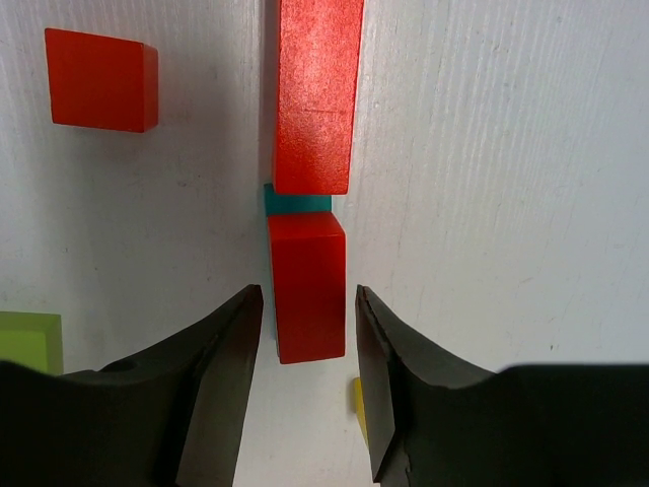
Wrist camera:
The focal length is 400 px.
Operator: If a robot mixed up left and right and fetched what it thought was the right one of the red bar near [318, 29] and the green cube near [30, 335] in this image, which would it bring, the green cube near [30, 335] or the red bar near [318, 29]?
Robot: the green cube
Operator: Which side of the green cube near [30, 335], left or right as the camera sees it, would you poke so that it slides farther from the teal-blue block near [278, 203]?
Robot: right
